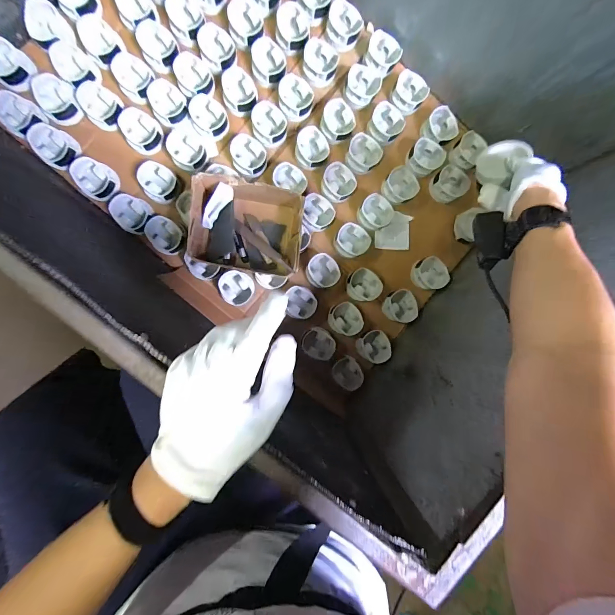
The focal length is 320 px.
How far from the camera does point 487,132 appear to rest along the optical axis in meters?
0.741

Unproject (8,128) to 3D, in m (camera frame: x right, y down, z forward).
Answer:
(-0.605, -0.363, 0.644)

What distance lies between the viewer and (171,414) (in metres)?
0.261

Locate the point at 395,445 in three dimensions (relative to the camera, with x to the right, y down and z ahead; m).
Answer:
(0.134, 0.208, 0.482)

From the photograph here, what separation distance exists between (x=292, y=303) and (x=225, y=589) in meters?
0.490

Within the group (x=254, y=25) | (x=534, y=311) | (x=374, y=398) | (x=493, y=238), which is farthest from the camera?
(x=254, y=25)

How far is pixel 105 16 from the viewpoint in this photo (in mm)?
657

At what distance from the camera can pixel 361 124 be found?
0.747 m

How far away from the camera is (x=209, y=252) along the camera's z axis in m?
0.651

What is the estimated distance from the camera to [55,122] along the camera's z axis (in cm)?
65.1

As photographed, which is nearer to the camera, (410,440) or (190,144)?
(410,440)

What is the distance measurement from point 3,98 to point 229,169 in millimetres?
454

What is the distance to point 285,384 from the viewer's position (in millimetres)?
259

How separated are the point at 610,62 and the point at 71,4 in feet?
3.237

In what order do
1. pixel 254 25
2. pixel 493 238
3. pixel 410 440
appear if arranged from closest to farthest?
pixel 493 238 → pixel 410 440 → pixel 254 25

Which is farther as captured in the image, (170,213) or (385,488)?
(170,213)

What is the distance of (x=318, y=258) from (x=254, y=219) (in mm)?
163

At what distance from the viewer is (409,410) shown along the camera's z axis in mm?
523

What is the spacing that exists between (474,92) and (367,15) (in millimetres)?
294

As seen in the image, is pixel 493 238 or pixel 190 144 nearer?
pixel 493 238

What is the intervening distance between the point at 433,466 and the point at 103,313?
41.9 cm

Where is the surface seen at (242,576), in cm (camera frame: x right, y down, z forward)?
(-6.5, 26.9, 31.8)

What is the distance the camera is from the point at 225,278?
2.340 feet
